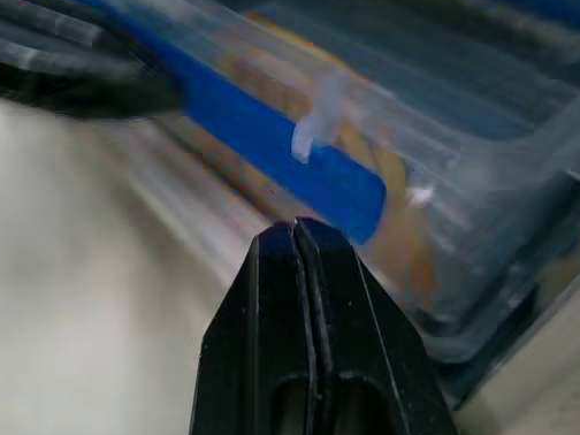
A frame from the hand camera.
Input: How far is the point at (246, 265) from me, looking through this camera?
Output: 75 millimetres
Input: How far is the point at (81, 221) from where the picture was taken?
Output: 208 millimetres
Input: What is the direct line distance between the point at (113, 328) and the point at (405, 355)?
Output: 141 millimetres
